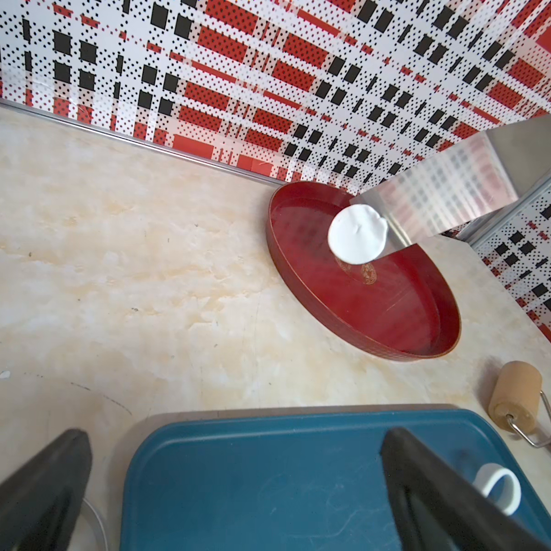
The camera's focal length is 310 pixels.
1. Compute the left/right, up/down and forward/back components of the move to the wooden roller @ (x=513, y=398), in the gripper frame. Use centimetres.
31.2 centimeters right; 18.4 centimeters down; 18.3 centimeters forward
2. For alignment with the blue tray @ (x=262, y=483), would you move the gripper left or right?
right
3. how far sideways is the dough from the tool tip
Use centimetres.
14.4 centimeters right
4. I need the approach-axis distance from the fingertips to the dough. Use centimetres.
approx. 27.4 centimeters
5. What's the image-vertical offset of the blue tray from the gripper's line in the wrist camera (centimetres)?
13.2 centimeters down
